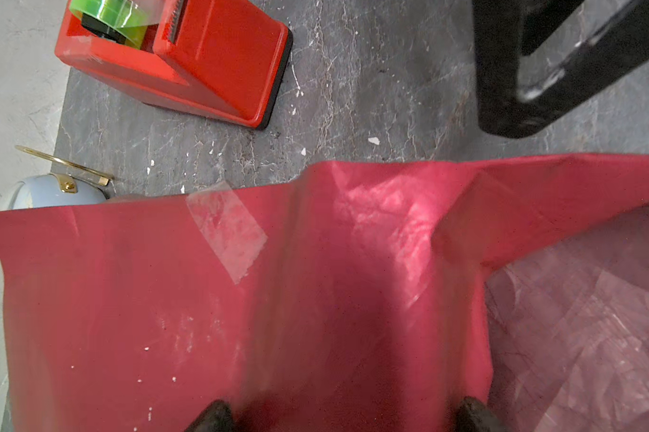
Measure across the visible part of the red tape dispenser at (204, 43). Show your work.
Real span ≈ 13.2 cm
Endpoints: (65, 7), (285, 65)
Apparent span = √((285 - 65)² + (65 - 7)²) = 228 px
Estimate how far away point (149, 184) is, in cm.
26.5
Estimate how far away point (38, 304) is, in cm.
14.3
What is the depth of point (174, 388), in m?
0.106
